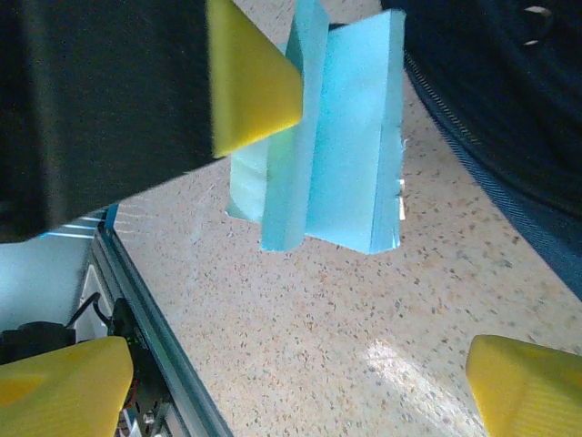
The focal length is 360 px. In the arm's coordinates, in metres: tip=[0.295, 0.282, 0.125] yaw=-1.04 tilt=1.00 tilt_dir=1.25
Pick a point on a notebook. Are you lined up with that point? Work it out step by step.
Notebook: at (350, 146)
Where the gripper would land, going straight down: (468, 330)
Gap right in the picture ≈ 0.006 m, ignoring height (the point only appears left of the landing spot because of the viewpoint)
Gap up in the picture ≈ 0.063 m
Picture right, in the arm's axes = (cos(yaw), sin(yaw)) = (cos(-1.04), sin(-1.04)) = (0.506, -0.862)
Picture up, in the arm's axes = (-sin(yaw), cos(yaw)) = (0.862, 0.506)
Move = gap right * picture right + gap up * picture up = 0.006 * (0.506, -0.862) + 0.063 * (0.862, 0.506) = (0.057, 0.027) m
Goal = tip + move = (0.295, 0.282) + (0.057, 0.027) = (0.352, 0.309) m
Length of the move = sqrt(0.057^2 + 0.027^2) = 0.063 m
Lined up (within 0.02 m)? 0.063 >= 0.02, so no
